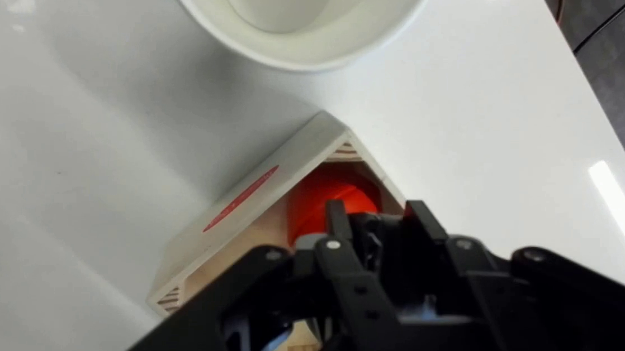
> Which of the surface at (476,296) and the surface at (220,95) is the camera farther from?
The surface at (220,95), I'd say.
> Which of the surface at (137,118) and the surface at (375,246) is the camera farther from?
The surface at (137,118), I'd say.
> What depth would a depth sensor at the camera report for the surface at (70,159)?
Looks like 230 mm.
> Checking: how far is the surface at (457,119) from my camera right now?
It's 262 mm away.
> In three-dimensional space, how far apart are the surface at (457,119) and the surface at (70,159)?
I'd say 233 mm.
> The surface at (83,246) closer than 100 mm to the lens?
No.
